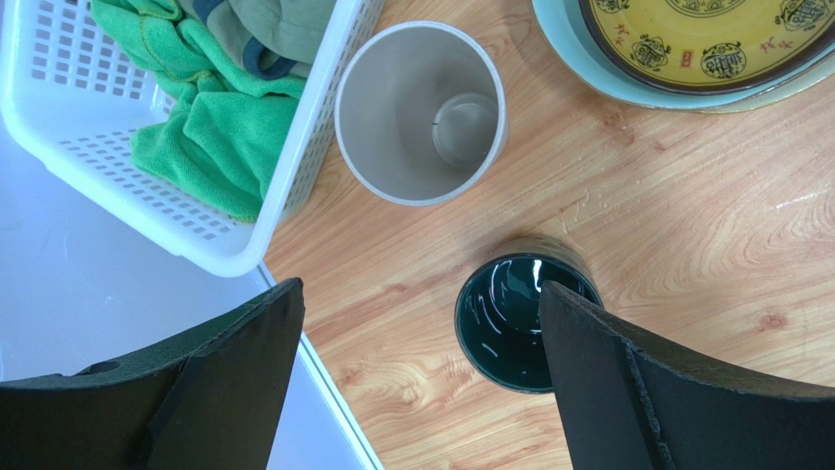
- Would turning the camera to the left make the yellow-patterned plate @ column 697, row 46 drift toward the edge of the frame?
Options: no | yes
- yes
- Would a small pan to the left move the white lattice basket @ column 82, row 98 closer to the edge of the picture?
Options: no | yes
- no
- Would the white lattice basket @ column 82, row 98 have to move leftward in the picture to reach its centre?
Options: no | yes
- no
